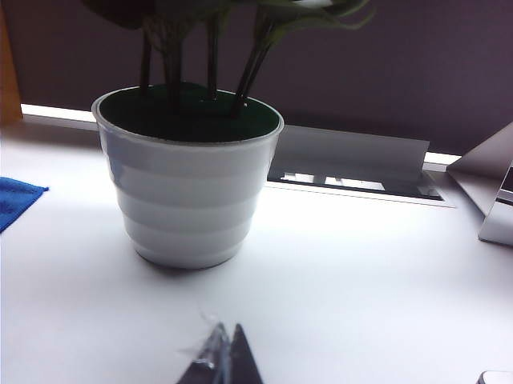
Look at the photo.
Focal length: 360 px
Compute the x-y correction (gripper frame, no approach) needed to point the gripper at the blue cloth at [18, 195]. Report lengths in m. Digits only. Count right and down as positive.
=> [-0.271, 0.124]
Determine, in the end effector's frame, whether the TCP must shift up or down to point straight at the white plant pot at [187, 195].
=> down
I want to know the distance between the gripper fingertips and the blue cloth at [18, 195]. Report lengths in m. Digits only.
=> 0.418
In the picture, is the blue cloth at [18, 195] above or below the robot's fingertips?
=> above
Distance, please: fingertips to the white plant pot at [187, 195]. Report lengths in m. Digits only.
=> 0.201
